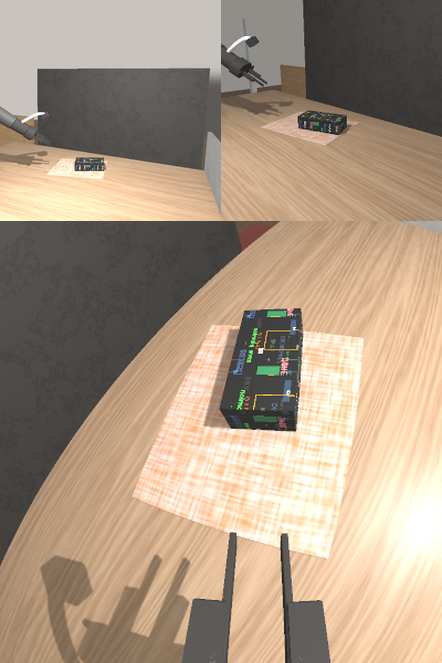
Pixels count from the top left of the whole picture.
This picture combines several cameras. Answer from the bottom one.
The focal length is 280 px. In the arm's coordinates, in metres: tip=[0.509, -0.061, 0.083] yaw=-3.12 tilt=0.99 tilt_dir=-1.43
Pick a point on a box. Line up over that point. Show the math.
Box: pixel (265, 371)
Where the gripper would land if lowered straight down: (285, 548)
Error right in the image ≈ -0.014 m
Error up in the image ≈ 0.180 m
Image right, in the arm's axes = (cos(yaw), sin(yaw)) = (cos(-3.12), sin(-3.12)) = (-1.000, -0.022)
Image up, in the arm's axes = (-sin(yaw), cos(yaw)) = (0.022, -1.000)
Move = error right · image right + error up · image up = -0.014 · (-1.000, -0.022) + 0.180 · (0.022, -1.000) = (0.018, -0.180) m
Target = tip + move = (0.509, -0.061) + (0.018, -0.180) = (0.527, -0.241) m
Length of the move = √(0.018² + (-0.180)²) = 0.181 m
Already lined up (within 0.02 m)? 0.181 ≥ 0.02, so no
